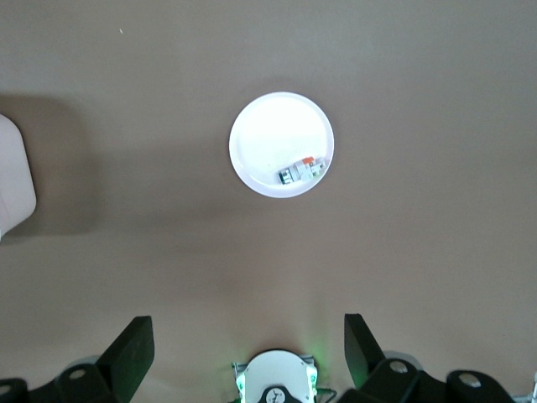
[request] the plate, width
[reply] Approximately 7.3 inches
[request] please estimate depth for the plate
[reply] Approximately 22.7 inches
